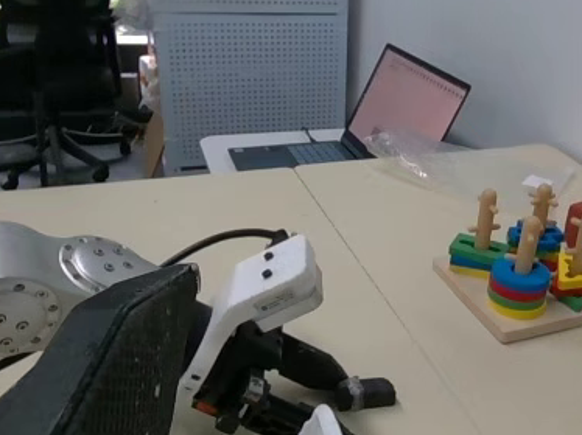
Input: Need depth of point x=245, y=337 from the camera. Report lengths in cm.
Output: Point x=245, y=337 sits about 34.3cm away.
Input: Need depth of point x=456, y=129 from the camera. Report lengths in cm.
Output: Point x=456, y=129 sits about 121.0cm away.
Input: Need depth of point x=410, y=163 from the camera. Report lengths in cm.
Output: Point x=410, y=163 sits about 80.6cm away.
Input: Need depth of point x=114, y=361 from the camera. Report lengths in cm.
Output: Point x=114, y=361 sits about 7.3cm away.
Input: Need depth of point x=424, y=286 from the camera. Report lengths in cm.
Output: Point x=424, y=286 sits about 55.8cm away.
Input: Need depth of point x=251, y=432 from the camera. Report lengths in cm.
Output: Point x=251, y=432 sits about 39.6cm away.
